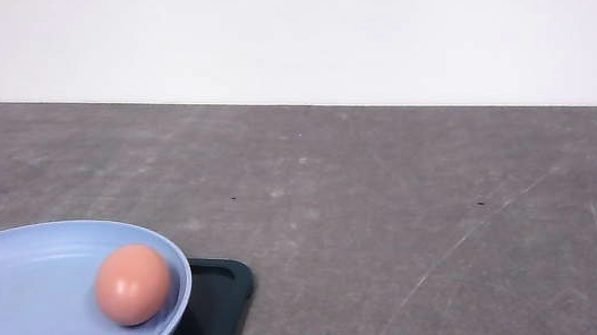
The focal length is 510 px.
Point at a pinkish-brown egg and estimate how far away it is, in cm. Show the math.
Location: (134, 275)
Opposite edges: (114, 319), (150, 248)
Span in pixels = √((150 - 114)² + (319 - 248)²) = 80 px
Real span ≈ 4.7 cm
Distance from the camera = focal length · real span / span in pixels = 510 · 4.7 / 80 = 30.0 cm
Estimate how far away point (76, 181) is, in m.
0.511
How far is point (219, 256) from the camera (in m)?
0.391
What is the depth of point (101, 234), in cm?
37.5
